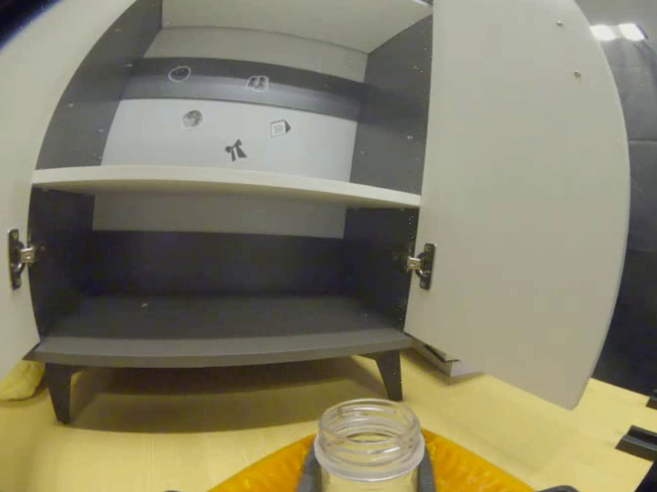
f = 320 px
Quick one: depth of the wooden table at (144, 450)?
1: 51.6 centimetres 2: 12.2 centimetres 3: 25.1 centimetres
3
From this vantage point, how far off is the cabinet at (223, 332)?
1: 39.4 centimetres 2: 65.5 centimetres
1
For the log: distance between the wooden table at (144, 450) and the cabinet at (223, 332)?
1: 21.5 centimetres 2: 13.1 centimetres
1
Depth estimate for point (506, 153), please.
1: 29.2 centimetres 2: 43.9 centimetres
1
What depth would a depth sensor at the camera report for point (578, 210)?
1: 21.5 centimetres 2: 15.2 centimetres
1
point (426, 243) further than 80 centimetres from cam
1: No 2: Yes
1
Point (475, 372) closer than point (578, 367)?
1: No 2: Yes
1
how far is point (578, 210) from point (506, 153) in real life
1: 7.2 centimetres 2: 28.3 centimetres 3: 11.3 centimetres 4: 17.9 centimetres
3
